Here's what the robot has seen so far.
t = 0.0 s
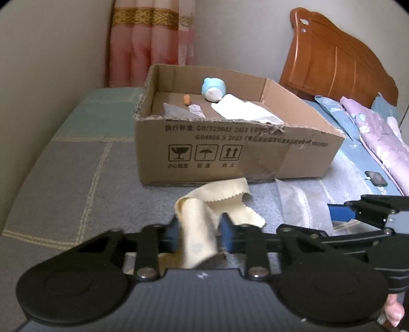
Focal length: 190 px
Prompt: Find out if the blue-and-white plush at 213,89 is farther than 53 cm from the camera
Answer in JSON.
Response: {"value": false}

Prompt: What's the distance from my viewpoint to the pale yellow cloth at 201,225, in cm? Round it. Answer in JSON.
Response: {"value_cm": 13}

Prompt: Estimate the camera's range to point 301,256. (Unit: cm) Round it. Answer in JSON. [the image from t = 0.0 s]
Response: {"value_cm": 6}

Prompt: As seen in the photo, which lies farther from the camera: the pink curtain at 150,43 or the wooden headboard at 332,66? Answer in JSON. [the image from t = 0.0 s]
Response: {"value": "wooden headboard"}

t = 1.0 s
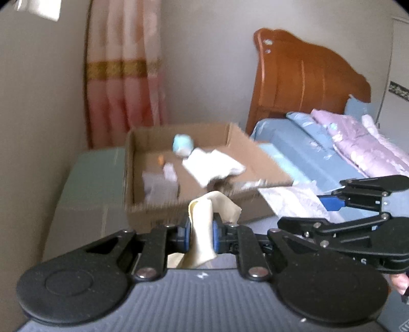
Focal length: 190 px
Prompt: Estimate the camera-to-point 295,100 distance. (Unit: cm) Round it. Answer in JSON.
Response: {"value_cm": 114}

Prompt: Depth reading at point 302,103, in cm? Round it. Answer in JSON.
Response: {"value_cm": 116}

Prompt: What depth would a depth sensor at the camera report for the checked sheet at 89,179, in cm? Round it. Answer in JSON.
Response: {"value_cm": 35}

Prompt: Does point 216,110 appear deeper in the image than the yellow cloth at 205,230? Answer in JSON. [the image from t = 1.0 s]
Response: {"value": true}

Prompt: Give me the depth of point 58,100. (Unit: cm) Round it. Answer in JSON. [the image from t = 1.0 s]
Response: {"value_cm": 34}

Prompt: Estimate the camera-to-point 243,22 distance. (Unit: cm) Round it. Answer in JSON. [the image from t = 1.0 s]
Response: {"value_cm": 91}

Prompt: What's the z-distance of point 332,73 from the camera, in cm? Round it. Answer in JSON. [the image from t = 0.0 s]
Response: {"value_cm": 92}

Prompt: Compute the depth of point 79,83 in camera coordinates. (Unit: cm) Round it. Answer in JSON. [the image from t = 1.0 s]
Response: {"value_cm": 48}

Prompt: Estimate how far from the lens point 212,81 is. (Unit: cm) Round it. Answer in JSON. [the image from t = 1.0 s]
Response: {"value_cm": 110}

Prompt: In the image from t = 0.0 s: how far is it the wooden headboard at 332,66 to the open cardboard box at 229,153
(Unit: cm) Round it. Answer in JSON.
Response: {"value_cm": 129}

